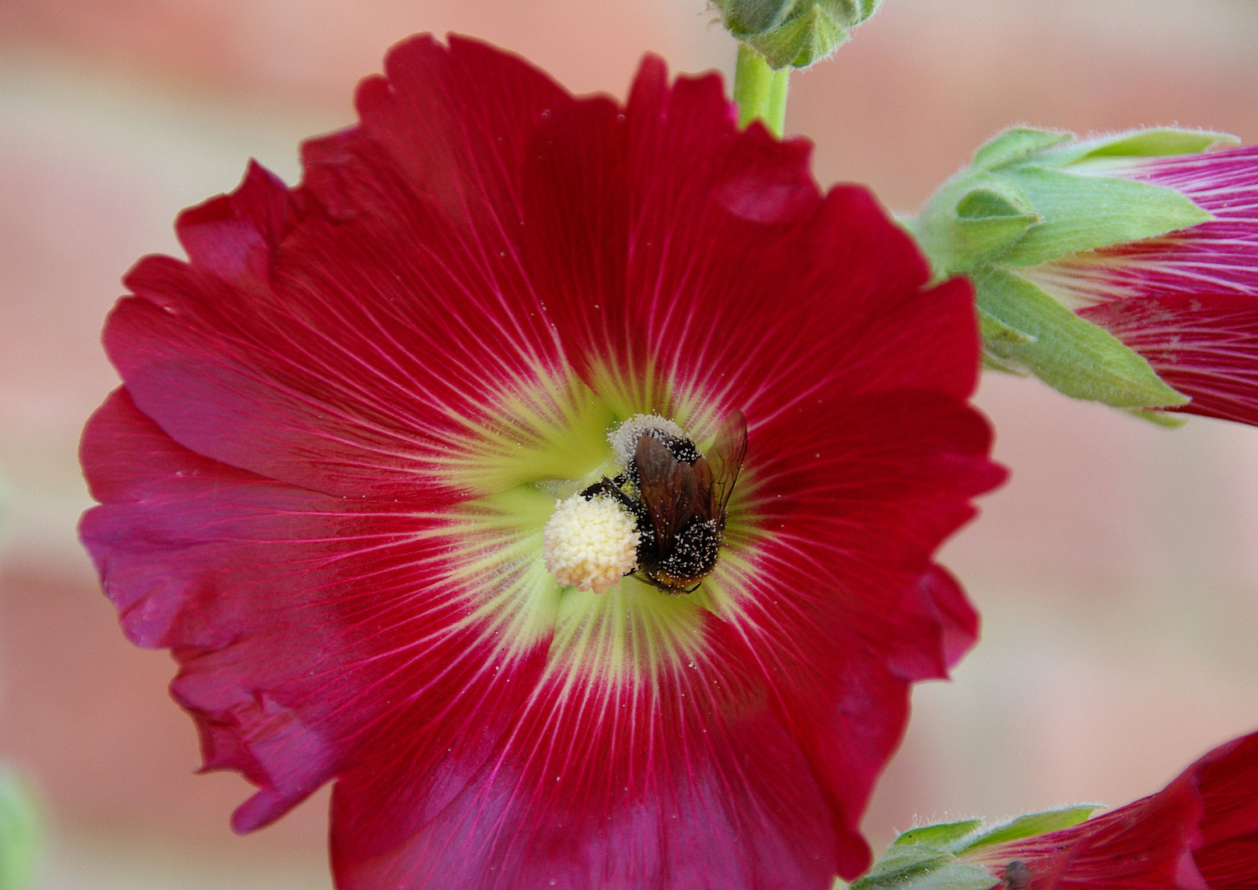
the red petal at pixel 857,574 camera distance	172 mm
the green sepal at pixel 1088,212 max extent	24 mm
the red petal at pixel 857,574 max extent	44 mm
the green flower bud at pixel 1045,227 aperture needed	29 mm
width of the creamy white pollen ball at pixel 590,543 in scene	10 mm
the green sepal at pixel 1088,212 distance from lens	202 mm
